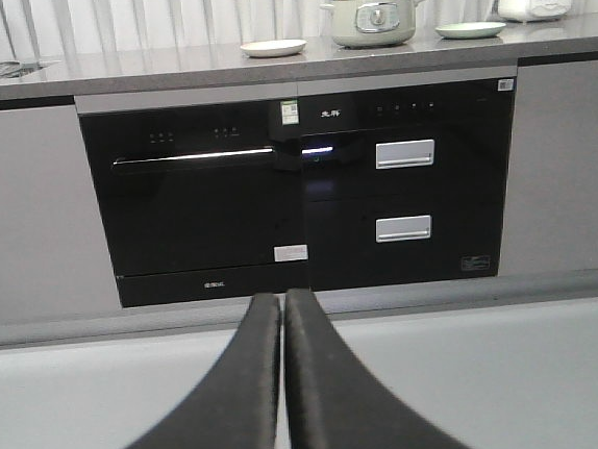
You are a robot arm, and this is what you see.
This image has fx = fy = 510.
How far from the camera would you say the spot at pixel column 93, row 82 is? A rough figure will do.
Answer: 129 centimetres
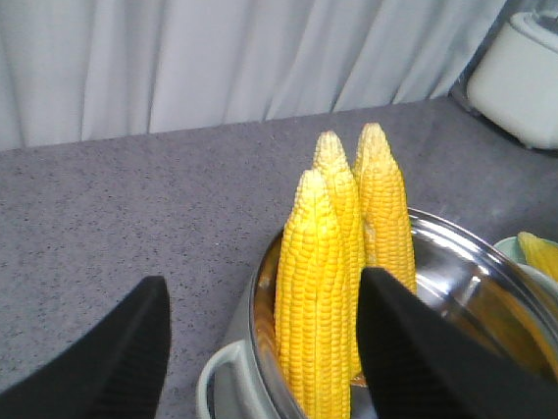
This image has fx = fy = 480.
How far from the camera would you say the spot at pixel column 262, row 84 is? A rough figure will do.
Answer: 68 centimetres
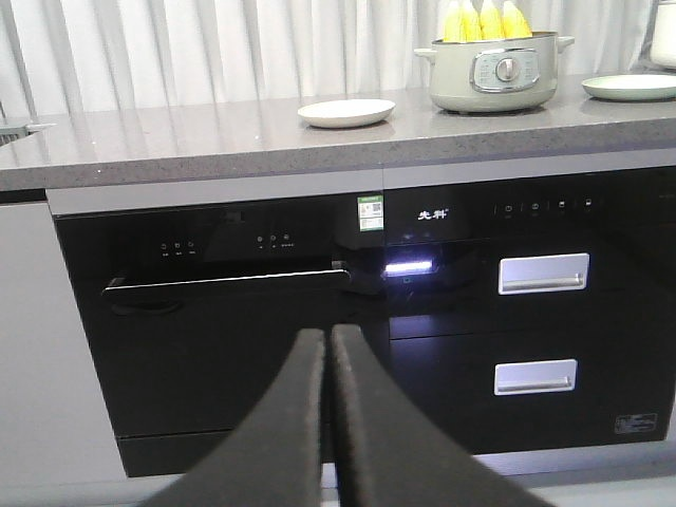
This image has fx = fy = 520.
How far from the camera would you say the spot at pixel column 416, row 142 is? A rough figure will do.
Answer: 87 centimetres
